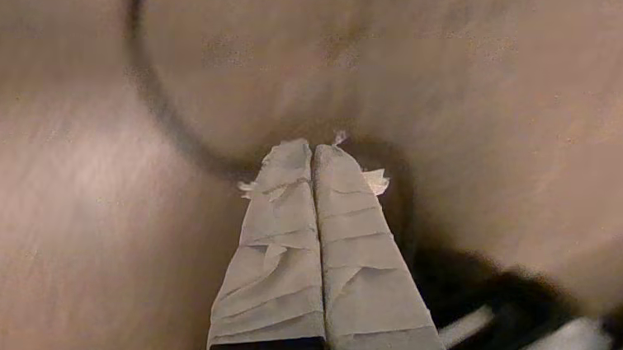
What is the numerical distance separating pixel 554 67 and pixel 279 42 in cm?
44.8

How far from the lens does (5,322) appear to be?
488 millimetres

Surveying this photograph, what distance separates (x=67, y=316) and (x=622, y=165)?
94.8 cm

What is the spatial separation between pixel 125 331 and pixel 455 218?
504mm

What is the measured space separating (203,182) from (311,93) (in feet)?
0.474

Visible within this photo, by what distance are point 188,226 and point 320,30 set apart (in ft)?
0.793

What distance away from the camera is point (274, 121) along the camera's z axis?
1.808 feet

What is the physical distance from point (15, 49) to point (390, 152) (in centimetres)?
43.8

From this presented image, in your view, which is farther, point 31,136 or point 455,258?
point 455,258

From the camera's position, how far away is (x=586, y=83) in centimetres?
83.5

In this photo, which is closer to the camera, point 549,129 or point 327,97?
point 327,97

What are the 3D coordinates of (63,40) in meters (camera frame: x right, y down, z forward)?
(-0.192, -0.104, 0.396)

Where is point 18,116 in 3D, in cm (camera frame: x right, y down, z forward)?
(-23.3, -4.7, 40.4)

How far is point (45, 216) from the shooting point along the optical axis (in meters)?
0.458

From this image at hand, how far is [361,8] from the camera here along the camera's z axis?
54.2cm

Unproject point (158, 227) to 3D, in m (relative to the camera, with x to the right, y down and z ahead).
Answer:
(-0.158, 0.054, 0.534)

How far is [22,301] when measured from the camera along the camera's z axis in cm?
48.7

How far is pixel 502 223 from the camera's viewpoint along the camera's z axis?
35.32 inches

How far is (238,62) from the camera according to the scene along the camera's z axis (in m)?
0.493

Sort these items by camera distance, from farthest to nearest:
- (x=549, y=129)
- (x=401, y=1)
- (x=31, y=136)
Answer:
1. (x=549, y=129)
2. (x=401, y=1)
3. (x=31, y=136)

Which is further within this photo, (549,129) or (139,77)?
(549,129)

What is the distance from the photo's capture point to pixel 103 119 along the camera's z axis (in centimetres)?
44.5

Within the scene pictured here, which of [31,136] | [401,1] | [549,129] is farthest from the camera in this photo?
[549,129]
